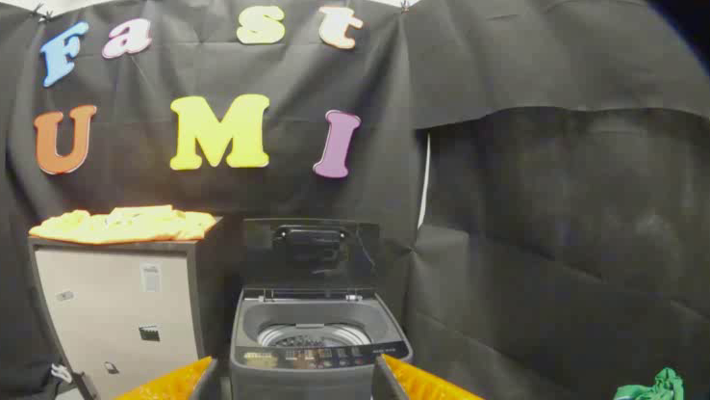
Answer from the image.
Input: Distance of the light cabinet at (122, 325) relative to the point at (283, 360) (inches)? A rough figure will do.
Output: I'd say 13 inches.
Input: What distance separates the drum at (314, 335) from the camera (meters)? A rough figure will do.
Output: The drum at (314, 335) sits about 0.72 meters away.
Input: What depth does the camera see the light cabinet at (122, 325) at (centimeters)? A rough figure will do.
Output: The depth is 41 centimeters.
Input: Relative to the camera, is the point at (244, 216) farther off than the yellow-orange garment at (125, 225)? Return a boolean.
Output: True
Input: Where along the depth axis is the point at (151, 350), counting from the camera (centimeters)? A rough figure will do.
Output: Its depth is about 43 centimeters.
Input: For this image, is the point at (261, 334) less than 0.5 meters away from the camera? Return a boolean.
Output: False
